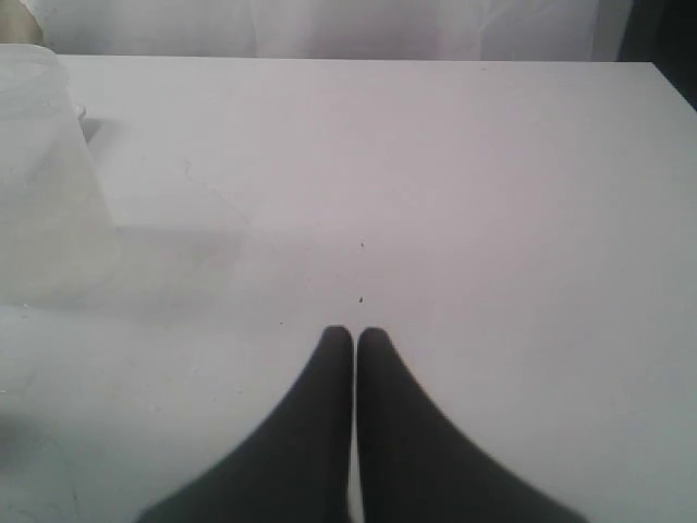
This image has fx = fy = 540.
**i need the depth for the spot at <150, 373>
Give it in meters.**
approximately 0.273 m

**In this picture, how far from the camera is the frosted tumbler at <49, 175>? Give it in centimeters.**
approximately 30.4 cm

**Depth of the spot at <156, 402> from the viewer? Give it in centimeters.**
approximately 25.8 cm

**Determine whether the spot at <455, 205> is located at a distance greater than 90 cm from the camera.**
no

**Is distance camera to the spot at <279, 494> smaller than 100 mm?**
yes

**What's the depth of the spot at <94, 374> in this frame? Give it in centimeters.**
approximately 27.3 cm

